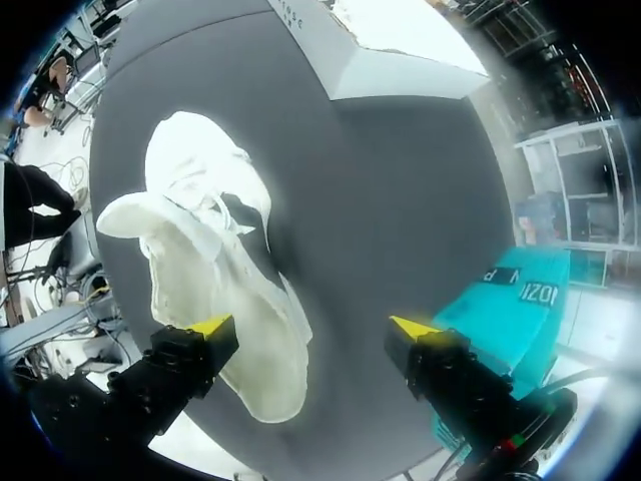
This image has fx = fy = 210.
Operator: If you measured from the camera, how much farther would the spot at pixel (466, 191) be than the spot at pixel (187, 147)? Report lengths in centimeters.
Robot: 12
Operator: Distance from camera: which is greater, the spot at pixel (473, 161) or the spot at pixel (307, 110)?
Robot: spot at pixel (473, 161)
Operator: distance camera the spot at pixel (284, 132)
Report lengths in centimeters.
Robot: 22
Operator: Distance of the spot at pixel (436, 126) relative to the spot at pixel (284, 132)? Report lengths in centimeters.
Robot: 24
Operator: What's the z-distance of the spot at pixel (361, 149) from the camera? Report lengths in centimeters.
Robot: 23
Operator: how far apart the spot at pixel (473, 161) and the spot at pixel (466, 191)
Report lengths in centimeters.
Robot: 7
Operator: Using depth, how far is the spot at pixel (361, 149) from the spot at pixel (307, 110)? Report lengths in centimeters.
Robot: 8
